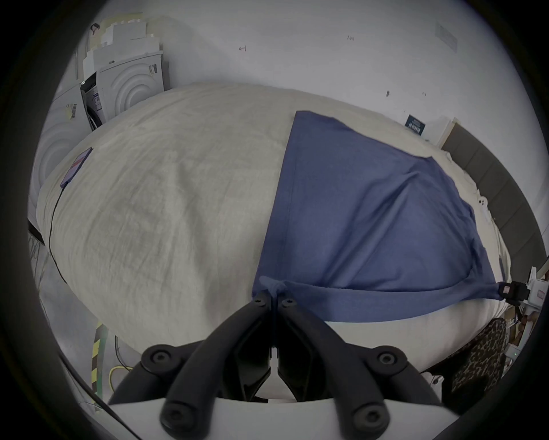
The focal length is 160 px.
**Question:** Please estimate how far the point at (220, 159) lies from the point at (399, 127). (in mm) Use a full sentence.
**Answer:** From the point at (220, 159) to the point at (399, 127) it is 1024 mm.

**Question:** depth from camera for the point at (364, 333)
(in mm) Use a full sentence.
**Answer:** By my estimate, the point at (364, 333) is 130 mm from the camera.

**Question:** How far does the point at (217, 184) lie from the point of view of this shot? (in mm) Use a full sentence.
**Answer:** The estimated depth of the point at (217, 184) from the camera is 196 mm.

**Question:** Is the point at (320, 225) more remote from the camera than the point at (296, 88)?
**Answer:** No.

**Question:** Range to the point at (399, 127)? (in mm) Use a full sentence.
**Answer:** Seen from the camera, the point at (399, 127) lies at a depth of 659 mm.

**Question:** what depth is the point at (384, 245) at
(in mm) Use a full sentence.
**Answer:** The distance between the lens and the point at (384, 245) is 181 mm.

